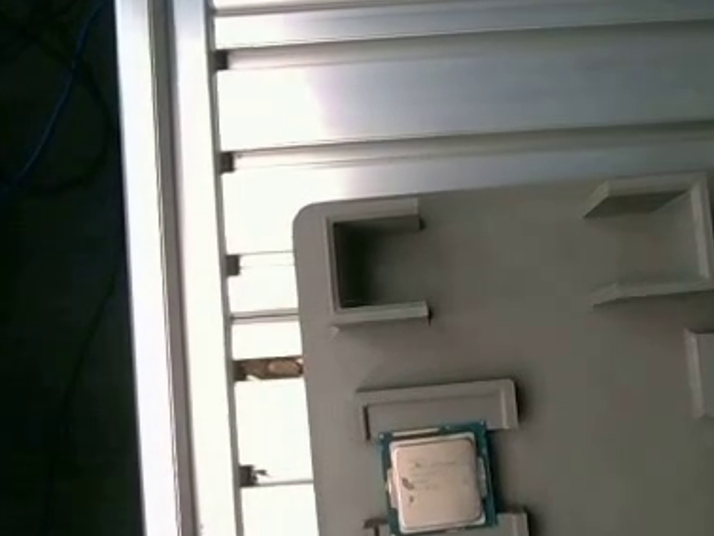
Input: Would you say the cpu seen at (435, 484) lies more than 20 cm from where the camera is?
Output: Yes.
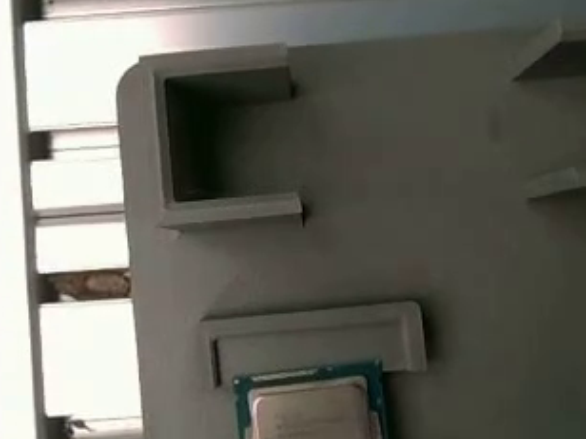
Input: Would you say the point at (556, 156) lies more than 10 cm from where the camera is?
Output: Yes.
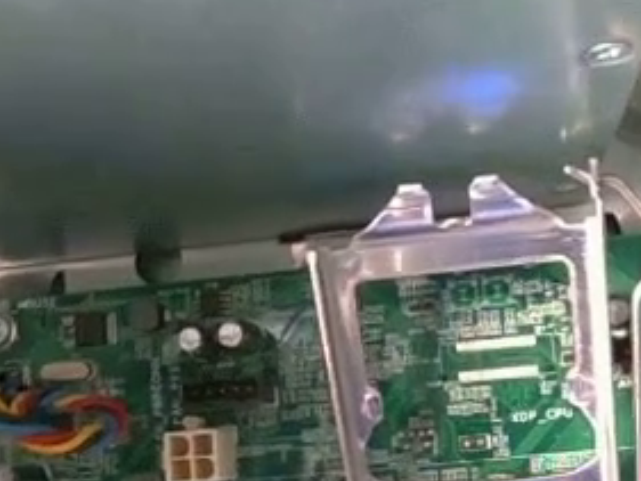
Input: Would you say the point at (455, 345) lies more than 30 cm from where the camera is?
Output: No.
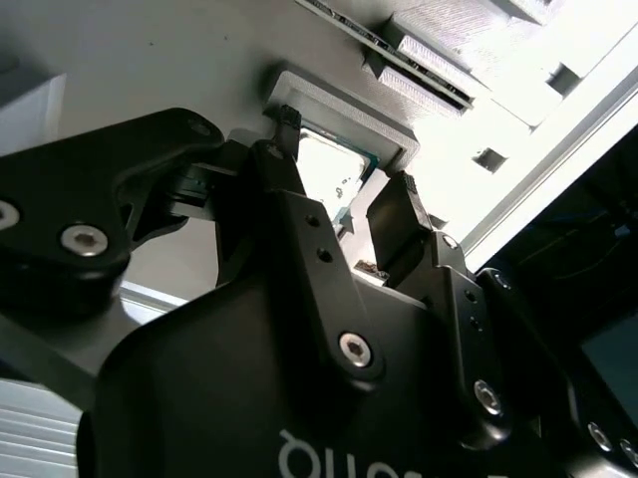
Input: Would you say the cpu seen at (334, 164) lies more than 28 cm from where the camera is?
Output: No.
